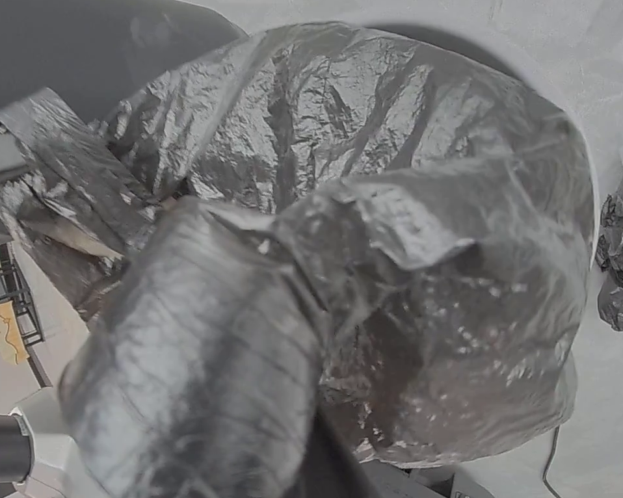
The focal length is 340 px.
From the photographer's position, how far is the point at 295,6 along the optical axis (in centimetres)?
39.0

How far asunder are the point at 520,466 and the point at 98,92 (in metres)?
0.714

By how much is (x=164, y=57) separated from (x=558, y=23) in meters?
0.407

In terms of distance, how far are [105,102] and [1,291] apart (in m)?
2.745

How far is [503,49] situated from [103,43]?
317 mm

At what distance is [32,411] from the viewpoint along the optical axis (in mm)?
313

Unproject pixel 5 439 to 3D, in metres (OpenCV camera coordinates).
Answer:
(-0.339, 0.235, 0.268)

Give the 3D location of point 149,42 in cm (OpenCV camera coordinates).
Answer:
(-16.2, -20.9, 27.7)

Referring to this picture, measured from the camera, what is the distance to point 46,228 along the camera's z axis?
0.130 m

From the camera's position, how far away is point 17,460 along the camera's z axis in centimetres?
26.8

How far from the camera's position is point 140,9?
270mm

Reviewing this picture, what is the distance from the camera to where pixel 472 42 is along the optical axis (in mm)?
130

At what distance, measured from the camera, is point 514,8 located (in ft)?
0.871

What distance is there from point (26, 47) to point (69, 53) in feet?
0.127

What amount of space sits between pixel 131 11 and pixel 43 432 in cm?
48.5

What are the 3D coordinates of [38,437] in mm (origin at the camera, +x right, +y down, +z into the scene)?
(-307, 232, 292)

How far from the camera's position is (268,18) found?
1.369ft

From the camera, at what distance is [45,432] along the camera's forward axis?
299mm
